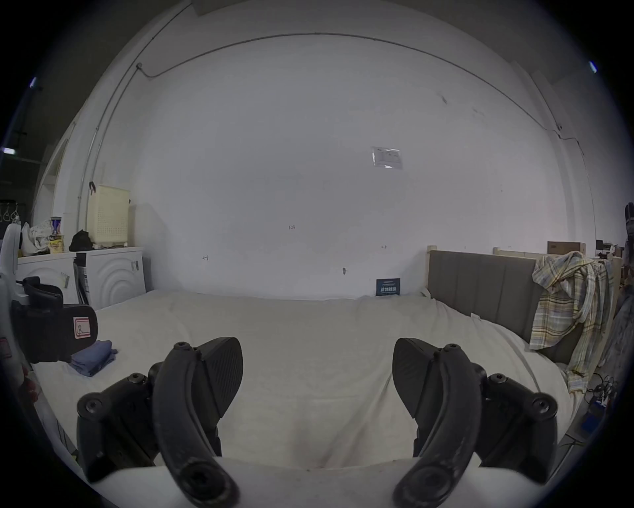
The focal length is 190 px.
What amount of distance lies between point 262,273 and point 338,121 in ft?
4.00

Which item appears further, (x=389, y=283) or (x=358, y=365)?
(x=389, y=283)

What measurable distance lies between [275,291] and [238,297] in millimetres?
252

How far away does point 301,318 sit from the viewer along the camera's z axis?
32.98 inches

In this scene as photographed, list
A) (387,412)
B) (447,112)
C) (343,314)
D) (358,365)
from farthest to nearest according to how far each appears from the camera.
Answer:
(447,112)
(343,314)
(358,365)
(387,412)

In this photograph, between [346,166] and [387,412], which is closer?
[387,412]

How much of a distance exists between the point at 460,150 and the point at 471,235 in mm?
727

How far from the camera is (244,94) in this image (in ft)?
3.73

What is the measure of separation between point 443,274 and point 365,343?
697 mm

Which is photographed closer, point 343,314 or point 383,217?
point 343,314

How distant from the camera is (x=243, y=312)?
874 mm

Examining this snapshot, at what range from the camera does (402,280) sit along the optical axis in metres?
1.22

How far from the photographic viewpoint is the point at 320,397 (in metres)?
0.36

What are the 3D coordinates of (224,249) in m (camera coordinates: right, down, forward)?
(-0.642, -0.032, 1.209)

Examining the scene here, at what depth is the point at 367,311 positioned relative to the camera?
36.32 inches

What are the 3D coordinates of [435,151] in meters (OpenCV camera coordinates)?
(0.940, -0.812, 1.149)

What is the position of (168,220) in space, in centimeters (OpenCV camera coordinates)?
(-120.6, -27.6, 119.8)

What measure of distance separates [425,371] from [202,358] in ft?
0.34

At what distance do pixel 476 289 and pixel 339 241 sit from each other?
0.85 meters

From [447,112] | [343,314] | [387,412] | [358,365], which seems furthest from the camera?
[447,112]

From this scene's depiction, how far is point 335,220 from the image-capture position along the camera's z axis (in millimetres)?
1201

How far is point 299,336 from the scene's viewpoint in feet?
2.19

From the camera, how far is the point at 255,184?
1.19 m
